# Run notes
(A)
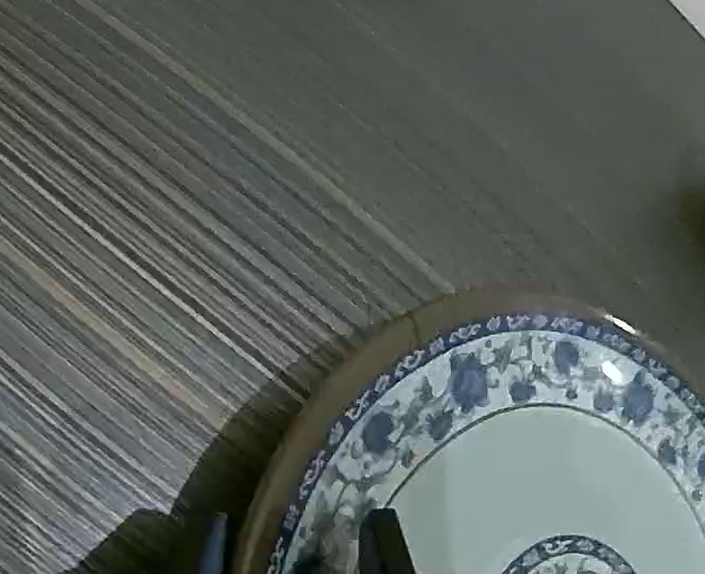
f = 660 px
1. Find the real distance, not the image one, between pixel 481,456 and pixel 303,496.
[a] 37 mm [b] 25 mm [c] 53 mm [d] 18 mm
[c]
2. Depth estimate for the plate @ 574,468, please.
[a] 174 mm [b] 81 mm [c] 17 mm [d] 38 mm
[a]
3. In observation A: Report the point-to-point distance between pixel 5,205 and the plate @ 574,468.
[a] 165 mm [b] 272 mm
[a]
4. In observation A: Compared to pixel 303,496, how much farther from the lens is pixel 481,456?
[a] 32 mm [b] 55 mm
[a]
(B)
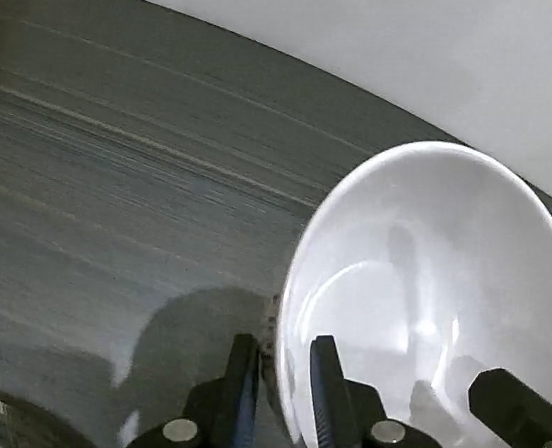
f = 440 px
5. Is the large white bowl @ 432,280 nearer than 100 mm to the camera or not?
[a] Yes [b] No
[b]
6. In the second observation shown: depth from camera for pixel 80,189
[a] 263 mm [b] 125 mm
[a]
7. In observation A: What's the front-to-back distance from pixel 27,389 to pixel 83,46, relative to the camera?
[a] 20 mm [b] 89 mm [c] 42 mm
[c]
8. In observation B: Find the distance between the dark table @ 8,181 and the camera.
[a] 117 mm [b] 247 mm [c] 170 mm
[b]
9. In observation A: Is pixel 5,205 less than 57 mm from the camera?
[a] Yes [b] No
[b]
